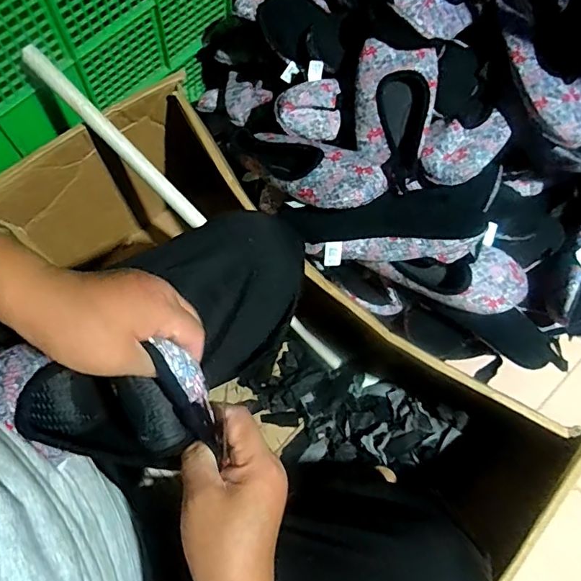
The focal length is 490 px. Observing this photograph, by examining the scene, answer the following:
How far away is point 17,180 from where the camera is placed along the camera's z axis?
0.627 meters

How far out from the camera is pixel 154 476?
56.2cm

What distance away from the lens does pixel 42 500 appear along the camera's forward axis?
30.1 centimetres

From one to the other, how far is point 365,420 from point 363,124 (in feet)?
1.503

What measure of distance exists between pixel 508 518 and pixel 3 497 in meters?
0.536

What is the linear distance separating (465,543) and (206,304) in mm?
292

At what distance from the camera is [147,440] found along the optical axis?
1.069 feet

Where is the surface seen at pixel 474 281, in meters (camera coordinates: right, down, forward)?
(0.237, -0.012, 0.654)

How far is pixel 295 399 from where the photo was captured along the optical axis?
829mm

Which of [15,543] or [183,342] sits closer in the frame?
[15,543]

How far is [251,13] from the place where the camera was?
0.735 meters

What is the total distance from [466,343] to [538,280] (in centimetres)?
16.1

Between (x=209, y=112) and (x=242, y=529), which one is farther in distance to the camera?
(x=209, y=112)

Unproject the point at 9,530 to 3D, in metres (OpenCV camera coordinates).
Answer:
(-0.156, 0.133, 0.266)

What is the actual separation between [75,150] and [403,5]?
47.4 centimetres

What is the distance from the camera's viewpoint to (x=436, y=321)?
752 millimetres

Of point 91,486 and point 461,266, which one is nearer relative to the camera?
point 91,486

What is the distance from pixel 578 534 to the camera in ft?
2.925

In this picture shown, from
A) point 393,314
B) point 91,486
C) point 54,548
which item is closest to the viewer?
point 54,548

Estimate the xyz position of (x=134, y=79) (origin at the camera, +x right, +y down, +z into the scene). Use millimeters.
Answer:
(-262, -354, 790)

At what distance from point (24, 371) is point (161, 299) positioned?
0.131 metres

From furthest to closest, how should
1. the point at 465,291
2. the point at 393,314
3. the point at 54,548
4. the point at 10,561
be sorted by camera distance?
1. the point at 393,314
2. the point at 465,291
3. the point at 54,548
4. the point at 10,561

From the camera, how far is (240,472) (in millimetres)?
310
